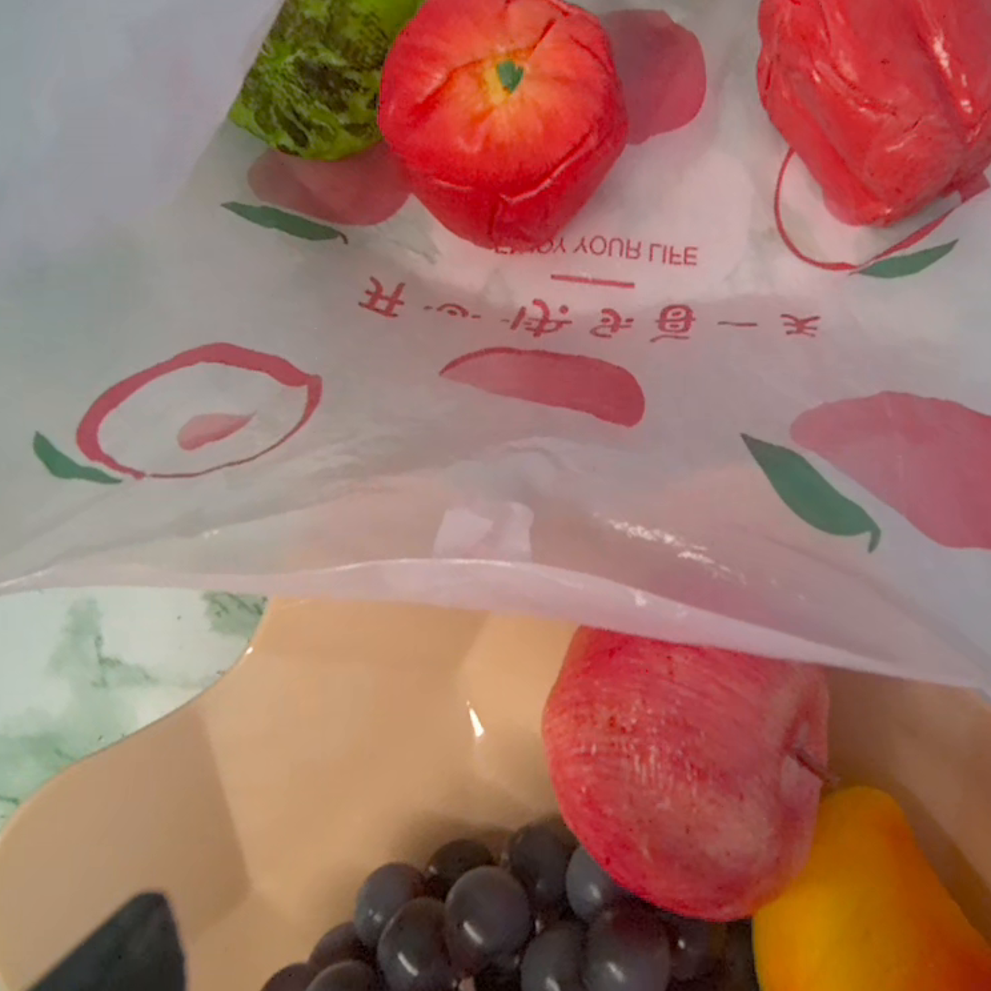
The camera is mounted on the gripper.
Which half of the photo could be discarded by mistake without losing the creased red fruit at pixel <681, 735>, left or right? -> left
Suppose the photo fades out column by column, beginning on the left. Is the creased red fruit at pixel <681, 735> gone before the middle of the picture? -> no
